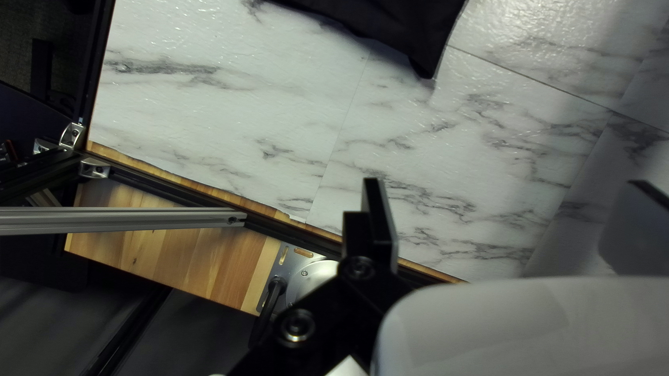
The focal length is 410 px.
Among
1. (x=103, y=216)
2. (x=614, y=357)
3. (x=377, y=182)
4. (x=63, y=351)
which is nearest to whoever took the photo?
(x=614, y=357)

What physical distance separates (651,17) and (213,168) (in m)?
0.56

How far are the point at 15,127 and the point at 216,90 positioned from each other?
18.88 inches

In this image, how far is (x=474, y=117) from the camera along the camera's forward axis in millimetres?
524

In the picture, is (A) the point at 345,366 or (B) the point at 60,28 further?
(B) the point at 60,28

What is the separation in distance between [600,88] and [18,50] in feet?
5.43

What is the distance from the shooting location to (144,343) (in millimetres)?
930

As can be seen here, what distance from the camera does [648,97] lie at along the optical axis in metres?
0.52

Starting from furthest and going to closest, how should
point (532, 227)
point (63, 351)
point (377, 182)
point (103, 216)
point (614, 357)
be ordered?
point (63, 351) → point (532, 227) → point (103, 216) → point (377, 182) → point (614, 357)

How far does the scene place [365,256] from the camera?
4.54 inches

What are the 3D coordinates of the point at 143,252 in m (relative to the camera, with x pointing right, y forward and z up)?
(-0.277, 0.592, -0.094)

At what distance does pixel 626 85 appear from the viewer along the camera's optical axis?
0.51 m

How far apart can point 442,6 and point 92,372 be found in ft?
2.92

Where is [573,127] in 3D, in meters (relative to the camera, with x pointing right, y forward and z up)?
(0.300, 0.527, 0.076)

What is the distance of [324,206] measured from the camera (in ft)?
1.84

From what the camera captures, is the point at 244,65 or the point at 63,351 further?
the point at 63,351

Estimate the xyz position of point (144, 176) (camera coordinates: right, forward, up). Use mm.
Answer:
(-252, 541, 16)

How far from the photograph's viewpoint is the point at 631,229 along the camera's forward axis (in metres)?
0.14

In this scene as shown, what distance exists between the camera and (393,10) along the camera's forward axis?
1.539ft

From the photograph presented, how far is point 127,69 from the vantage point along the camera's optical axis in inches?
20.07

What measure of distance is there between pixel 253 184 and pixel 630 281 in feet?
1.64

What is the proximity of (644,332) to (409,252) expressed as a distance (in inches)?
20.32

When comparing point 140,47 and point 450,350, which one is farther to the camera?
point 140,47
